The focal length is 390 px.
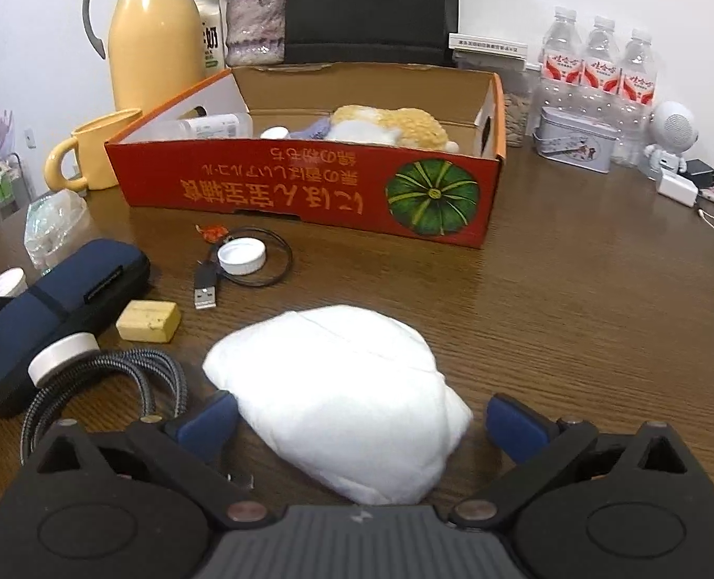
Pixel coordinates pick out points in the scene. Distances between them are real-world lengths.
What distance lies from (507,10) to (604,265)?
47.2 centimetres

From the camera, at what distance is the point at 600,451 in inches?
2.83

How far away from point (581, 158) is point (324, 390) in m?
0.484

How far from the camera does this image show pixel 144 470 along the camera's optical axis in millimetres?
72

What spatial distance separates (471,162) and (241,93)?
0.373 meters

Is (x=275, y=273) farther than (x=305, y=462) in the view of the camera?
Yes

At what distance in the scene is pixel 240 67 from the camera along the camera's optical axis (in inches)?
16.79

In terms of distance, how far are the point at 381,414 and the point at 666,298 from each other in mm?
241

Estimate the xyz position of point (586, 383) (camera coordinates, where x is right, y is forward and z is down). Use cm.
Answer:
(11.3, 16.4, 4.6)

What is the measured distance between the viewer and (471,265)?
0.244 metres

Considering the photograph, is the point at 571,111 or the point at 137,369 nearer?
the point at 137,369

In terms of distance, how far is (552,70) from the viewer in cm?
45.0

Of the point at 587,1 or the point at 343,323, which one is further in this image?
the point at 587,1

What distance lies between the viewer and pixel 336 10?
467 mm

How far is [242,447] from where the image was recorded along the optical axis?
14.1cm

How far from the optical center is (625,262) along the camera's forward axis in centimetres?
25.3

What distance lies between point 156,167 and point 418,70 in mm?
287

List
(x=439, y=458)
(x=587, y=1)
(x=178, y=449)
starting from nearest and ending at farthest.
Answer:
(x=178, y=449)
(x=439, y=458)
(x=587, y=1)

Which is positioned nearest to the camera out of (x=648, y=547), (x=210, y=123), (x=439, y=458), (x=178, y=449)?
(x=648, y=547)

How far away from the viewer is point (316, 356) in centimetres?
13.4

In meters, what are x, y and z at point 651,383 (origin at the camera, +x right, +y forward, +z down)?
(0.157, 0.160, 0.049)

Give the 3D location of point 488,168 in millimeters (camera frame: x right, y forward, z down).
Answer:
(76, 211, -70)

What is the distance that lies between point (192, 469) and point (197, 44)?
542 millimetres
